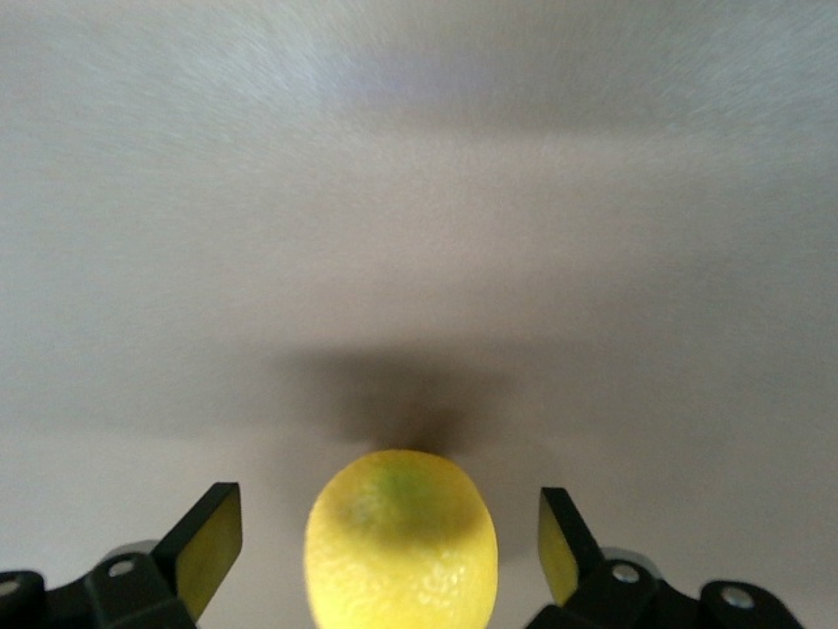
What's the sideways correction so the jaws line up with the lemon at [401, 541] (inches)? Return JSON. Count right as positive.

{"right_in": 0.2}

